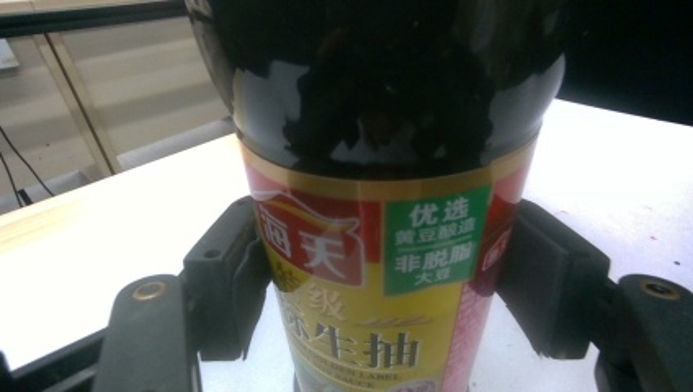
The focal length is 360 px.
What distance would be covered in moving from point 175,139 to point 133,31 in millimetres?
407

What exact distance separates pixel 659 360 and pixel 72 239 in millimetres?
305

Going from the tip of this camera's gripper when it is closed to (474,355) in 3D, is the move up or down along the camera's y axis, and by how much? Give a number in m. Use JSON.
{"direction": "down", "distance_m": 0.029}

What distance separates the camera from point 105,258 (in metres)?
0.23

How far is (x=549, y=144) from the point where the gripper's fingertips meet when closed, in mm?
295

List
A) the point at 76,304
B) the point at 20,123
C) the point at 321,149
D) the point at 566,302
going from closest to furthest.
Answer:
1. the point at 321,149
2. the point at 566,302
3. the point at 76,304
4. the point at 20,123

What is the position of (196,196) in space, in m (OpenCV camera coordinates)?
(-0.118, 0.001, 0.282)

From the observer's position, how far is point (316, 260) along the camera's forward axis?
5.2 centimetres

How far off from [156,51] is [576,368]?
4.768 feet

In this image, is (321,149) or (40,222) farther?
(40,222)

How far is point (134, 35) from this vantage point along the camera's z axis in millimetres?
1178

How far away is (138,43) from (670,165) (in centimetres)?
141.5

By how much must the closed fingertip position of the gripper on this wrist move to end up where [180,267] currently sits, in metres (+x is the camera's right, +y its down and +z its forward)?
(-0.112, 0.038, 0.105)

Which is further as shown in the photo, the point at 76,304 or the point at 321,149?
the point at 76,304

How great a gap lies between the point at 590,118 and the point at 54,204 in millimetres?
539

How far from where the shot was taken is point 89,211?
296mm

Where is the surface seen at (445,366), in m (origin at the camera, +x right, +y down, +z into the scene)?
(0.019, 0.033, 0.067)

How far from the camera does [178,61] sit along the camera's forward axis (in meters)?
1.31

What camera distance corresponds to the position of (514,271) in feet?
0.27

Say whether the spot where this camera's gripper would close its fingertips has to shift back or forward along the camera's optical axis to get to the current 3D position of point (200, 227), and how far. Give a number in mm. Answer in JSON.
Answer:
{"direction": "forward", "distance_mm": 137}

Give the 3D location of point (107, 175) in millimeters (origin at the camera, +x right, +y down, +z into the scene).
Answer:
(-865, -72, 1277)

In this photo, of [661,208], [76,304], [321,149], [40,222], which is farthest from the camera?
[40,222]

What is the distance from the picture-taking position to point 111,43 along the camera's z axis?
1.14 m

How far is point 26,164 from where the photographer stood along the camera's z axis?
106.4 cm

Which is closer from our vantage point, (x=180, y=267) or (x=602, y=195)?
(x=180, y=267)

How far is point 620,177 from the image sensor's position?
0.940ft

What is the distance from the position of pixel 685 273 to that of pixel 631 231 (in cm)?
3.8
